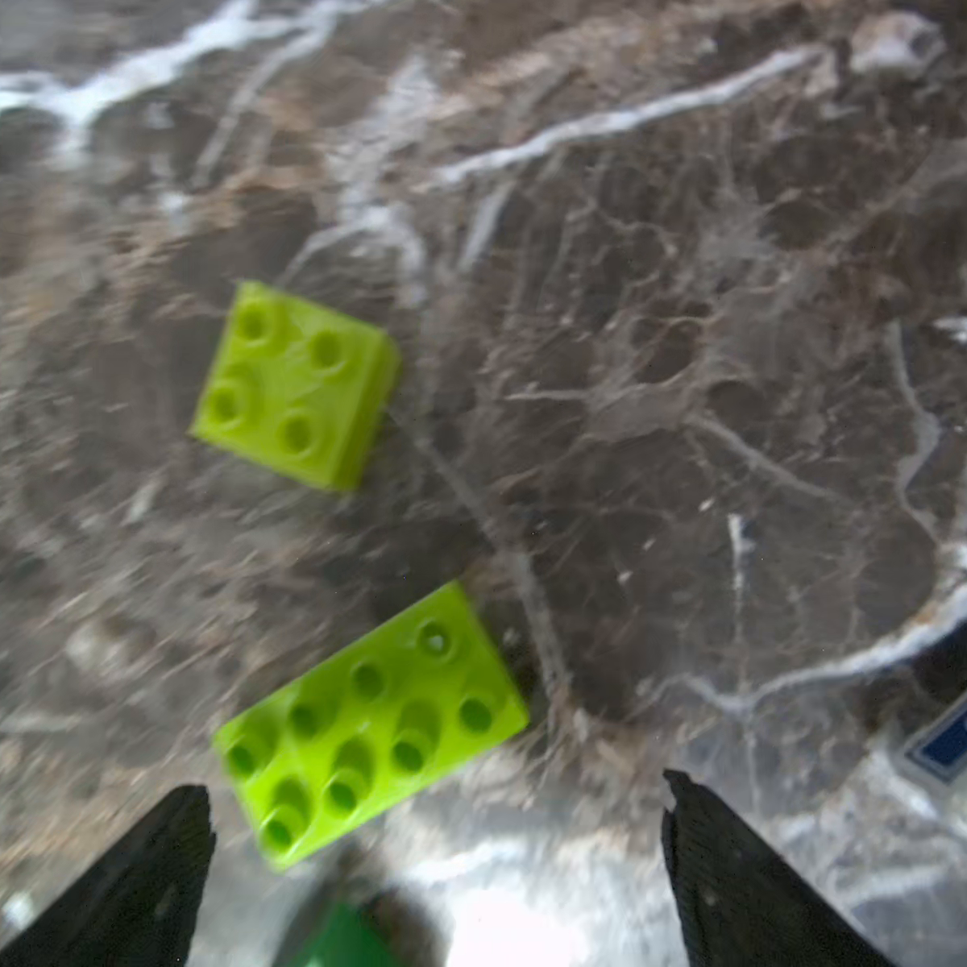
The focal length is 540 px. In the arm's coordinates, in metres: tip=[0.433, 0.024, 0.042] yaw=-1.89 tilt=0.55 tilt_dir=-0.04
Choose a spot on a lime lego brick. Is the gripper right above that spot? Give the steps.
Lime lego brick: at (410, 703)
Spot straight below the gripper: (448, 768)
Offset right in the picture: about -0.008 m
Offset up in the picture: about 0.012 m
Picture right, in the arm's axes = (cos(yaw), sin(yaw)) = (cos(-1.89), sin(-1.89)) = (-0.314, -0.949)
Picture up, in the arm's axes = (-sin(yaw), cos(yaw)) = (0.949, -0.314)
Move = offset right * picture right + offset up * picture up = -0.008 * (-0.314, -0.949) + 0.012 * (0.949, -0.314) = (0.014, 0.004) m
Goal = tip + move = (0.433, 0.024) + (0.014, 0.004) = (0.447, 0.028) m
Length of the move = sqrt(0.014^2 + 0.004^2) = 0.015 m
Lined up (within 0.02 m)? 0.015 < 0.02, so yes
